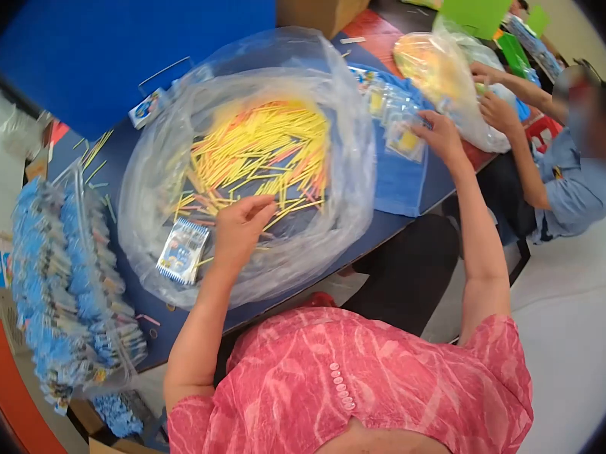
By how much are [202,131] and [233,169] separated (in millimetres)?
118

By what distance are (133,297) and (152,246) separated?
12.6cm

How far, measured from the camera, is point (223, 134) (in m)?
0.427

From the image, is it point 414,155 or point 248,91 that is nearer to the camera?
point 248,91

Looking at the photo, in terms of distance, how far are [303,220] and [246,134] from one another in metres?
0.208

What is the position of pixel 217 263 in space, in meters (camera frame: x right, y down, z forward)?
(-0.116, 0.049, 0.300)

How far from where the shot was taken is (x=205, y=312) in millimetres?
282

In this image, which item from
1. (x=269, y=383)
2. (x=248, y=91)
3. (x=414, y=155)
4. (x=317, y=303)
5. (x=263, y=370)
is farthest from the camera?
(x=317, y=303)

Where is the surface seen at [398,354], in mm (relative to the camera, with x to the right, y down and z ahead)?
(117, 155, 237)

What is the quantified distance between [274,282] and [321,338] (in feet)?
0.384

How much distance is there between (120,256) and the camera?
0.389 m

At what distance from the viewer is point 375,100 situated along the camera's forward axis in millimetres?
452

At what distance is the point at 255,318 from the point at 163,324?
19.1 centimetres

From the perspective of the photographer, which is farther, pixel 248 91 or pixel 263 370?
pixel 248 91

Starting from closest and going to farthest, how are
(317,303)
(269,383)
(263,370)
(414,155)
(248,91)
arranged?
(269,383) < (263,370) < (248,91) < (414,155) < (317,303)

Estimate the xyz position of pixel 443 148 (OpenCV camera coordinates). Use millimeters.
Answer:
(238, -133, 328)

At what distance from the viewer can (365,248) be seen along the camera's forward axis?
0.429 metres

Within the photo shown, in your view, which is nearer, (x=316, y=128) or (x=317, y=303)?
(x=316, y=128)

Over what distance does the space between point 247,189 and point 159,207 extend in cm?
18.6

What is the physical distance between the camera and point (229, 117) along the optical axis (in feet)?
1.418

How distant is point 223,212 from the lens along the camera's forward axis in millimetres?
314

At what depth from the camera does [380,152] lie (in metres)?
0.442

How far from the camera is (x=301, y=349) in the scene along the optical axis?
288 millimetres
